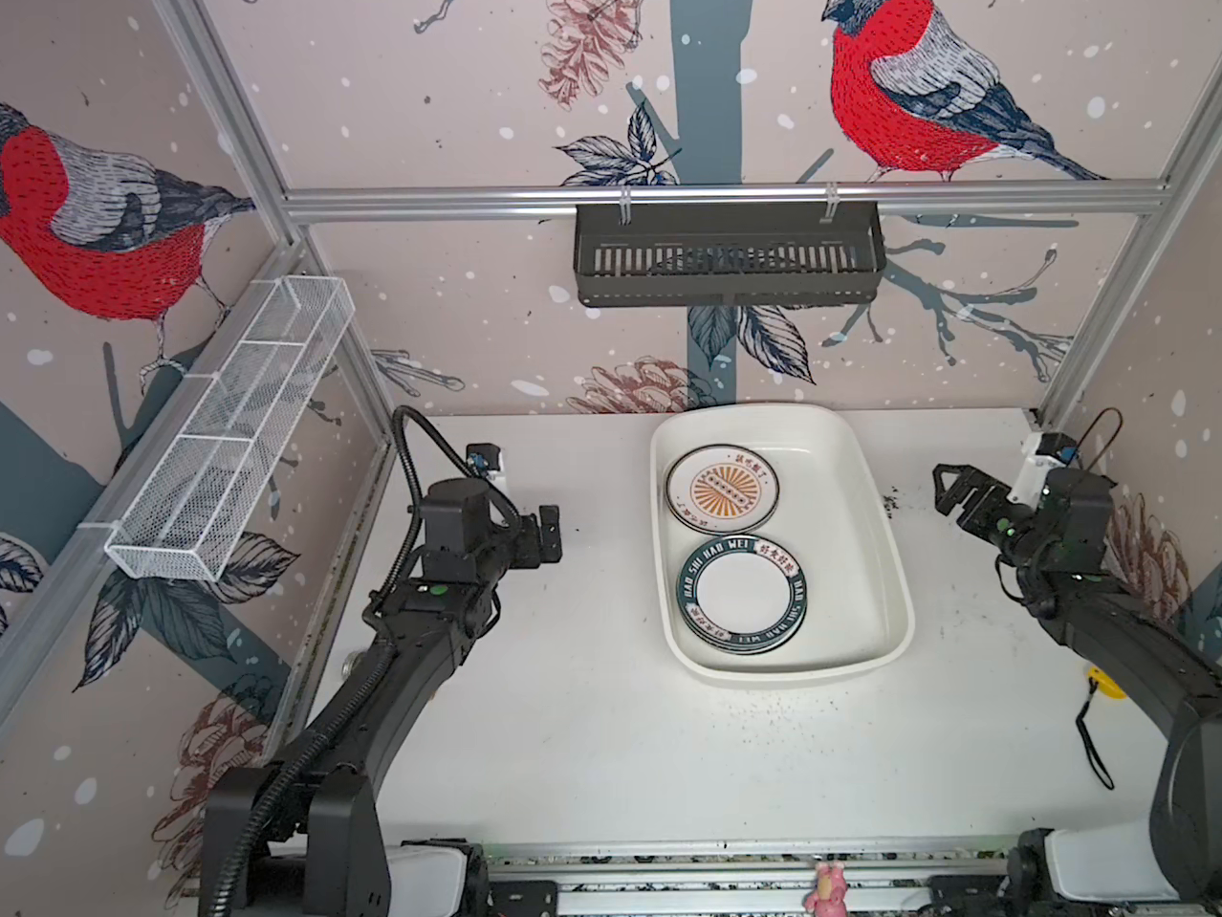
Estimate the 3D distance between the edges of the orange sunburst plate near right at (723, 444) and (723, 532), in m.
0.159
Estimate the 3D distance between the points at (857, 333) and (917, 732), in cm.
62.6
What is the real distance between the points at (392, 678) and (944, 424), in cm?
101.2
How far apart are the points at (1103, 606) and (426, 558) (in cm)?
61.7
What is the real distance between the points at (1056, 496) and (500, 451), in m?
0.584
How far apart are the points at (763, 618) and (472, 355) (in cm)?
65.6
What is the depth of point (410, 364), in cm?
119.0
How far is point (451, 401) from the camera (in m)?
1.240
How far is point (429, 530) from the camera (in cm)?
65.0
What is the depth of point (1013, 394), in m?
1.232
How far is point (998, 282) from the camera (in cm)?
107.5
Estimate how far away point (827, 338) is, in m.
1.164
